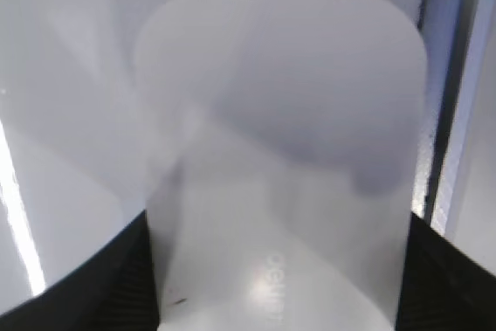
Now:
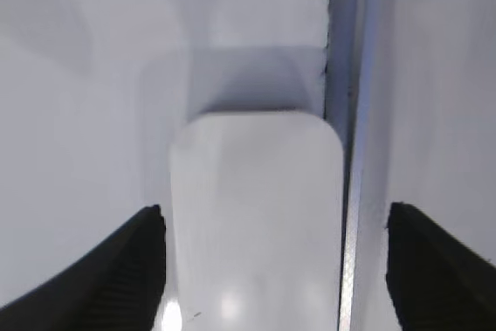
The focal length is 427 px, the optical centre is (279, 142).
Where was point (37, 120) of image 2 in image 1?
out of view
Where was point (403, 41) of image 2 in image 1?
out of view
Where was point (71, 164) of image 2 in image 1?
[41, 59]
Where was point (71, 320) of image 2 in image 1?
on the gripper
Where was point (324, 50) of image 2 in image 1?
out of view
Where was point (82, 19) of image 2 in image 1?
out of view
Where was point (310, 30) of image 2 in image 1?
out of view
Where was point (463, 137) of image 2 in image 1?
out of view
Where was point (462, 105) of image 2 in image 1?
out of view
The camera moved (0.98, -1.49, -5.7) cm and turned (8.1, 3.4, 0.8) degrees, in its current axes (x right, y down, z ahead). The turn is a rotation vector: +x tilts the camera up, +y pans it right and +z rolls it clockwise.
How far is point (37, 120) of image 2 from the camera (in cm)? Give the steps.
Same point in image 1: out of view, so can't triangulate
Estimated depth ≈ 17.5 cm
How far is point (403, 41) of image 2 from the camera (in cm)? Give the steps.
Same point in image 1: out of view, so can't triangulate
Estimated depth ≈ 18.0 cm
